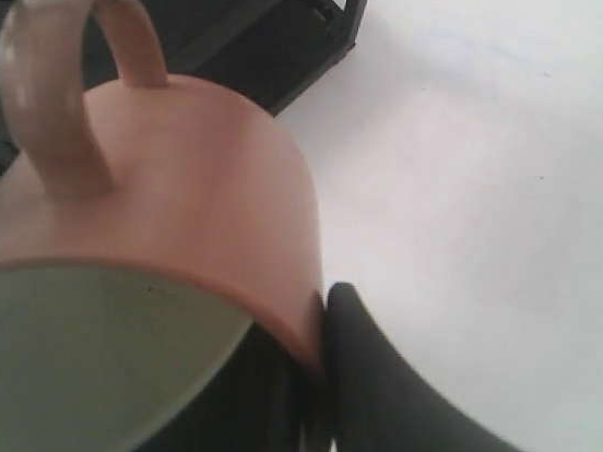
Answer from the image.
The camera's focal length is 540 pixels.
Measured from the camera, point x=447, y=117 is 0.433 meters away.
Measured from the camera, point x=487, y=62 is 0.444 meters away.
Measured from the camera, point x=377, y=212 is 0.415 meters away.
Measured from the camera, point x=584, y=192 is 0.427 meters away.
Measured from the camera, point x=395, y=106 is 0.433 meters away.
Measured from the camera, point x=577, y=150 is 0.433 meters away.
